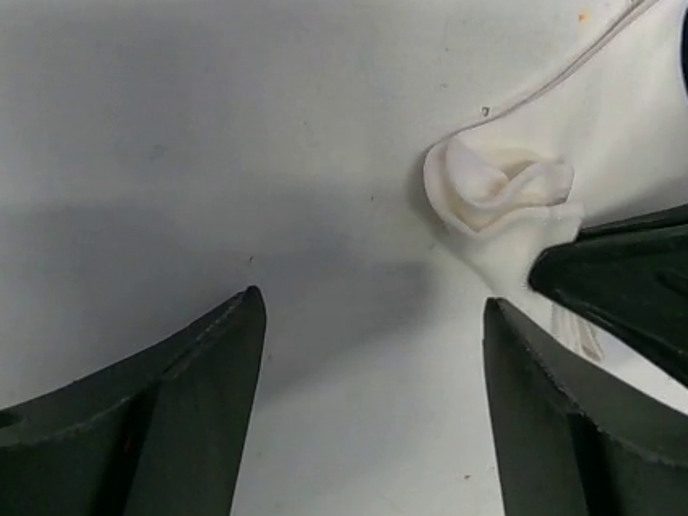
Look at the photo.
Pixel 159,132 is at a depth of 5.2 inches.
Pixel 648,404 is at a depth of 3.3 inches.
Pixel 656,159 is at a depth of 8.4 inches.
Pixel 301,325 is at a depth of 6.5 inches.
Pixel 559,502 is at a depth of 3.1 inches.
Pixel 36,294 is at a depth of 5.2 inches.
